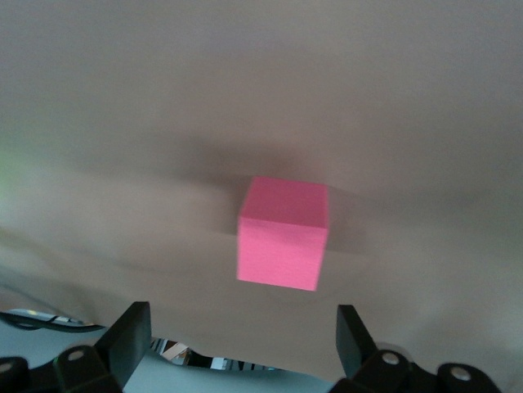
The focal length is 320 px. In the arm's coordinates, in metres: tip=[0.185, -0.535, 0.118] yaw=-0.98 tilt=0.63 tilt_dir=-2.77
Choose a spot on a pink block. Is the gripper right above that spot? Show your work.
Pink block: pixel (283, 214)
Where the gripper would land: (262, 232)
Error right in the image ≈ 0.013 m
Error up in the image ≈ 0.008 m
Image right, in the arm's axes = (cos(yaw), sin(yaw)) = (cos(-0.98), sin(-0.98)) = (0.557, -0.830)
Image up, in the arm's axes = (-sin(yaw), cos(yaw)) = (0.830, 0.557)
Move = error right × image right + error up × image up = 0.013 × (0.557, -0.830) + 0.008 × (0.830, 0.557) = (0.014, -0.006) m
Target = tip + move = (0.185, -0.535) + (0.014, -0.006) = (0.199, -0.541) m
Length of the move = √(0.014² + (-0.006)²) = 0.015 m
Lined up (within 0.02 m)? 0.015 < 0.02, so yes
